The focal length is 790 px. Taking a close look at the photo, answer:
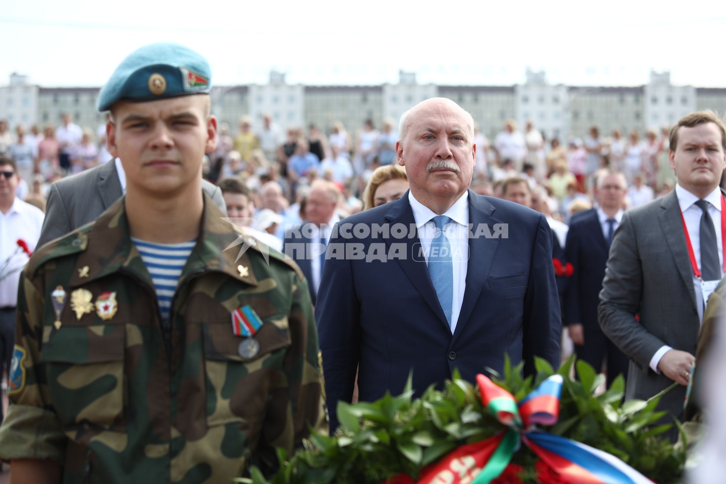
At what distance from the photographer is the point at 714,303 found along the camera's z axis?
100 inches

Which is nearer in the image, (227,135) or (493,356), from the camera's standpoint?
(493,356)

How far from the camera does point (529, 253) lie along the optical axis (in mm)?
3576

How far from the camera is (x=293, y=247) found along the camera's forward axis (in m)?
7.03

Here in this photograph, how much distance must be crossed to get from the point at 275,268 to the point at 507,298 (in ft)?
4.30

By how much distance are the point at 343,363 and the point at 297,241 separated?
3683mm

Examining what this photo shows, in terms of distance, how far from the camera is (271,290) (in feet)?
8.08

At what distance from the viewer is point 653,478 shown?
2.21m

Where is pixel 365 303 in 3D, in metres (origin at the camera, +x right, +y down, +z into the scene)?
(0.01, 0.27, 3.51)

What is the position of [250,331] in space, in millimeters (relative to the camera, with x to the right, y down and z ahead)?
(-342, 272, 2406)

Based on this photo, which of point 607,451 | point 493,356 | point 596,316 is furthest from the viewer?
point 596,316

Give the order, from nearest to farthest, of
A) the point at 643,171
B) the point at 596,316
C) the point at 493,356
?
the point at 493,356, the point at 596,316, the point at 643,171

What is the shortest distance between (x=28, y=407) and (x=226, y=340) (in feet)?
2.01

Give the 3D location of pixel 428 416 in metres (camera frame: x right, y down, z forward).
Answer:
(0.19, 0.50, 2.25)

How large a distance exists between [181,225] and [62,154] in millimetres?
19501

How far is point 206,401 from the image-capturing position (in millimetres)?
2348

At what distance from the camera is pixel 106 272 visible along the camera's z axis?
2.36m

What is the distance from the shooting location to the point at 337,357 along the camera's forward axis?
3.55 m

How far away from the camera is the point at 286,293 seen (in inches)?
98.2

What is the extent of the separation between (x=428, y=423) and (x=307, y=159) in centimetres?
1574

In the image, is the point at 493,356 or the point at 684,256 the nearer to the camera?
the point at 493,356

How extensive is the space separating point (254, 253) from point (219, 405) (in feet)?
1.59

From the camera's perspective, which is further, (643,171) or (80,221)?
(643,171)
